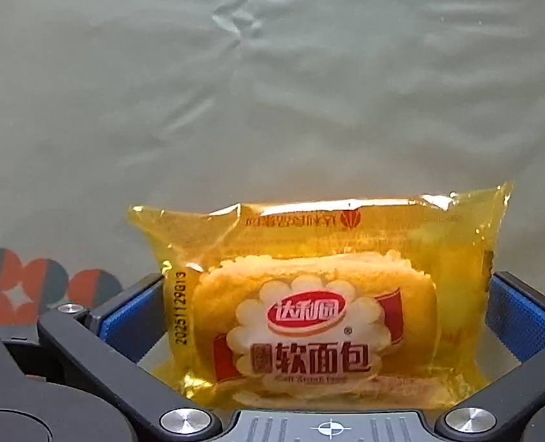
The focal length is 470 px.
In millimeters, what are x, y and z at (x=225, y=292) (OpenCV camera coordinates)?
(-12, 17, 116)

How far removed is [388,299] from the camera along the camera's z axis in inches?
4.34

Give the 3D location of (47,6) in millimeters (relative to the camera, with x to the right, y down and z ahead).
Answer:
(-136, -121, 242)

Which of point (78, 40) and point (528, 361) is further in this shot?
point (78, 40)

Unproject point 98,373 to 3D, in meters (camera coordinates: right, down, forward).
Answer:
(-0.029, 0.025, 0.072)

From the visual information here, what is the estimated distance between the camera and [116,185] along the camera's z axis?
0.203m

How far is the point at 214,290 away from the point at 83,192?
0.117 metres

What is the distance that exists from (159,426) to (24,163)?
0.197 meters

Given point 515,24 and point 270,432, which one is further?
point 515,24

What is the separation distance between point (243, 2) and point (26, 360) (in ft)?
0.613

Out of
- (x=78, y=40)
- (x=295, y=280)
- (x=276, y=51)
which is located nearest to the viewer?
(x=295, y=280)

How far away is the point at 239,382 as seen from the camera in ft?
0.379

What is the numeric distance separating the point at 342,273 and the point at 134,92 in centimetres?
14.7

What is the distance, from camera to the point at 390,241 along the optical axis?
0.389 feet

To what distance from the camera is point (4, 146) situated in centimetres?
22.2

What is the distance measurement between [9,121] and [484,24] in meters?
0.242

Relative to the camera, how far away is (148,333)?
11.7cm

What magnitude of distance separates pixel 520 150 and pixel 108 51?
0.197 meters

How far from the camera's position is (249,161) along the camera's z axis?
0.193 m

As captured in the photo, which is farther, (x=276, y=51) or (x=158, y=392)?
(x=276, y=51)

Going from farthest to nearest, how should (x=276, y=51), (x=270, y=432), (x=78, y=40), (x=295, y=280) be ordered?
(x=78, y=40), (x=276, y=51), (x=295, y=280), (x=270, y=432)

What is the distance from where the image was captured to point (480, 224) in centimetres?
11.7

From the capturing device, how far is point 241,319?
0.114m
